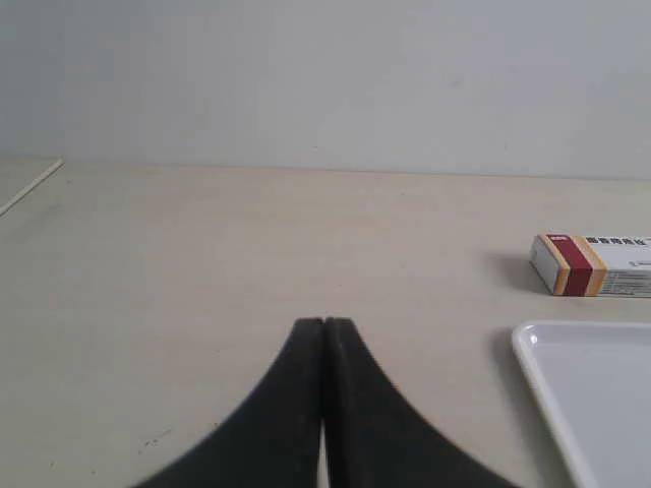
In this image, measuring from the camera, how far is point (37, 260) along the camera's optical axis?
49.8 cm

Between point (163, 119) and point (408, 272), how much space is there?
1.277ft

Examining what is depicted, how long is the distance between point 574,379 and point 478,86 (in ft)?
1.233

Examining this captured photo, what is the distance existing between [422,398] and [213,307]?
0.631 ft

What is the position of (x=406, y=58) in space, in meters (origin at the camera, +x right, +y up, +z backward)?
(0.099, 0.196, -0.603)

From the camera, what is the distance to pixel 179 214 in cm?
58.2

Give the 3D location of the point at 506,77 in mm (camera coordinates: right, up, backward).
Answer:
(221, 174, -612)

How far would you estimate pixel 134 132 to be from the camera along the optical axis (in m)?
0.674

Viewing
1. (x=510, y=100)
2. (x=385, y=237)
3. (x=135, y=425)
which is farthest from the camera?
(x=510, y=100)

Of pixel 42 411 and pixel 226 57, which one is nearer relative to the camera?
pixel 42 411

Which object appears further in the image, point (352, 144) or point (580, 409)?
point (352, 144)

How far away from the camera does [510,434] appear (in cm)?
33.0

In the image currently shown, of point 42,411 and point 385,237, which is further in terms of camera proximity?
point 385,237

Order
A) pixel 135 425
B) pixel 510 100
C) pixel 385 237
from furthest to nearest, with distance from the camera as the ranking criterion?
pixel 510 100
pixel 385 237
pixel 135 425

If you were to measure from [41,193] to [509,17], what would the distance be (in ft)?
1.951

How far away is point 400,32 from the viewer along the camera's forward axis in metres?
0.586

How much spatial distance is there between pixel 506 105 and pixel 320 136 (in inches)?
9.32

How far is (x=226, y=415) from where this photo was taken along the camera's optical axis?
34.1 cm

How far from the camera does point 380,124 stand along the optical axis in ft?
2.137

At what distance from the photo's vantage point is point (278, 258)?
503mm

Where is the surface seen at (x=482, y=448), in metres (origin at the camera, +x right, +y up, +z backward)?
(0.101, -0.144, -0.320)

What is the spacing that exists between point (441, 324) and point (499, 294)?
7.4 centimetres

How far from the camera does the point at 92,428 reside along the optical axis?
0.332m
